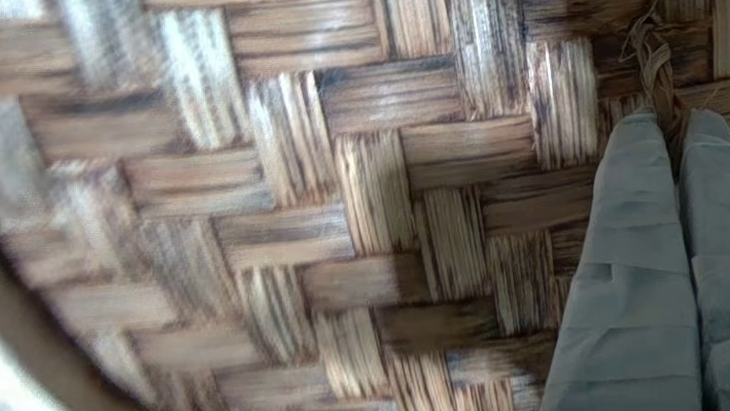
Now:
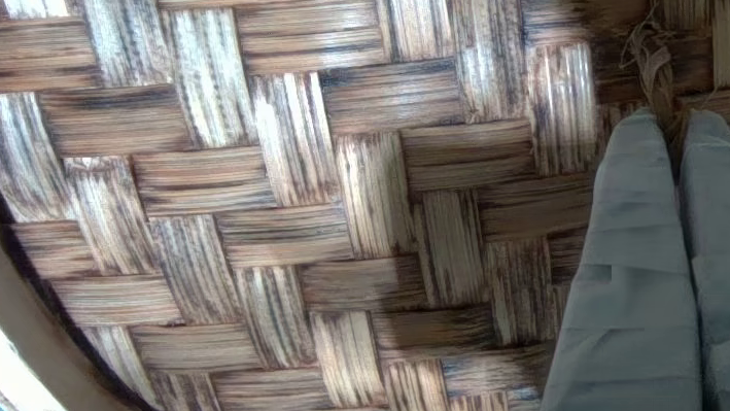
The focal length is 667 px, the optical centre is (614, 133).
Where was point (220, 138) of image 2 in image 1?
[213, 141]
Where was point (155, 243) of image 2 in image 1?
[151, 247]
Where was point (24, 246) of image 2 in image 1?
[10, 256]
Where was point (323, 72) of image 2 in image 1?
[319, 72]
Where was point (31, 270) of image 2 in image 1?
[19, 279]
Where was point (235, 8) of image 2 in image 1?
[224, 8]
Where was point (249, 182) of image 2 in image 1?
[245, 184]
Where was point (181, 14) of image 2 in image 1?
[168, 15]
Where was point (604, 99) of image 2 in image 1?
[606, 93]
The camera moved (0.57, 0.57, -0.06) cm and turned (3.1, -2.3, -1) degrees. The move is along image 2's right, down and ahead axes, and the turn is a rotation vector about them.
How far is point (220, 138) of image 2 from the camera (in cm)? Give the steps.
Same point in image 1: (213, 141)
Lens distortion: small
Without the rotation = (213, 141) rotated by (-3.1, 2.3, 1) degrees = (248, 170)
Shift in y = 170 - 138 = 32 px
Pixels from centre = 170 - 133 = 37 px
Depth = (focal length * move down - pixels from centre * move ahead) / shift = (667 * 0.57 - 37 * (-0.06)) / 32 = (380.19 - (-2.22)) / 32 = 382.41 / 32 = 12.0 cm
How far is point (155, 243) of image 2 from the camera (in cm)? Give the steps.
Same point in image 1: (151, 247)
Lens distortion: small
Without the rotation = (151, 247) rotated by (-3.1, 2.3, 1) degrees = (183, 273)
Shift in y = 273 - 243 = 30 px
Pixels from centre = 273 - 133 = 140 px
Depth = (focal length * move down - pixels from centre * move ahead) / shift = (667 * 0.57 - 140 * (-0.06)) / 30 = (380.19 - (-8.4)) / 30 = 388.59 / 30 = 13.0 cm
